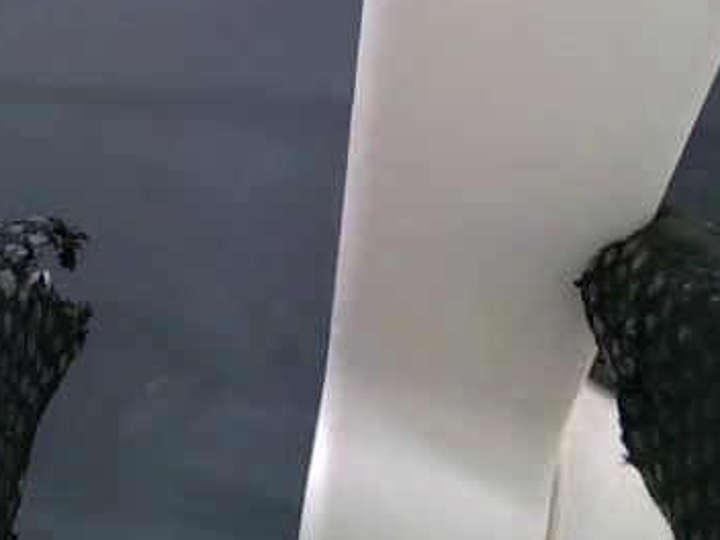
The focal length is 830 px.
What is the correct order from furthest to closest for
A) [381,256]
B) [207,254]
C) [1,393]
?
1. [207,254]
2. [381,256]
3. [1,393]

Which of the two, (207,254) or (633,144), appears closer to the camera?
(633,144)

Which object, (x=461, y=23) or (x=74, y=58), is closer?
(x=461, y=23)

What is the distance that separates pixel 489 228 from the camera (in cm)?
9.8

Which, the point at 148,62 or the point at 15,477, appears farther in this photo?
the point at 148,62

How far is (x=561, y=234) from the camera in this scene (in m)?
0.10

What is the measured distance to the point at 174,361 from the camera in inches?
7.57

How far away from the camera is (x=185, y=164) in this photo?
0.25 metres

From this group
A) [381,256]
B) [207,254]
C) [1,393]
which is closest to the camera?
[1,393]

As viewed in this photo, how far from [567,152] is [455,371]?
0.04m

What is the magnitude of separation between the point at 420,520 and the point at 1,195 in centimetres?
16.7

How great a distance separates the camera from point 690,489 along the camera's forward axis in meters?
0.08

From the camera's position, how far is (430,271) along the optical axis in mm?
103

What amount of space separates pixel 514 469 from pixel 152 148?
0.563ft

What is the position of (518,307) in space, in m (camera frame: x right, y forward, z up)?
(0.019, 0.104, -0.004)

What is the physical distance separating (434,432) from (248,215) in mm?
124

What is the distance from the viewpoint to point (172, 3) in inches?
13.17

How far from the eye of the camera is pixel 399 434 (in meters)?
0.12

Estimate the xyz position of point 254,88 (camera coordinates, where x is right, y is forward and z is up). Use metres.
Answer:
(-0.037, 0.285, 0.064)

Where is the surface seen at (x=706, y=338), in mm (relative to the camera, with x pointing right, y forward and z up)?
(31, 80, -6)

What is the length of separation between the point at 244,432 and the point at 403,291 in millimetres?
85

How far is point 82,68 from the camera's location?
29.4cm
